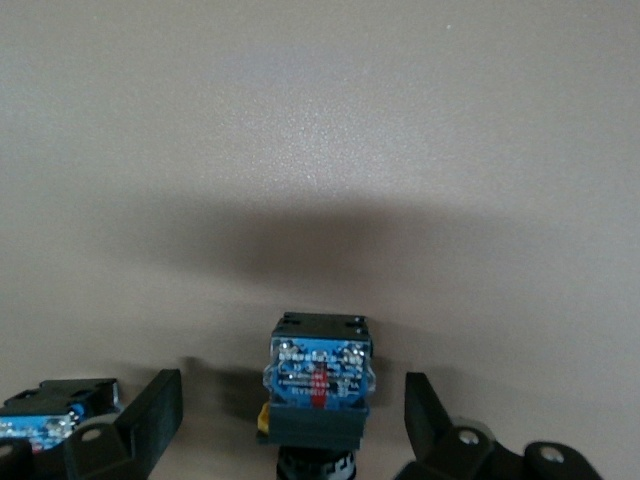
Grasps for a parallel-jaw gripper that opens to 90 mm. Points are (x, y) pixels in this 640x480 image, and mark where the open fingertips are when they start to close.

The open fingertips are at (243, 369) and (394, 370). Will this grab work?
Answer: Yes

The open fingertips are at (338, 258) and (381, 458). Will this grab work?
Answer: Yes

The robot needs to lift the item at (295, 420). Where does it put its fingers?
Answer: [[245, 363], [400, 371]]

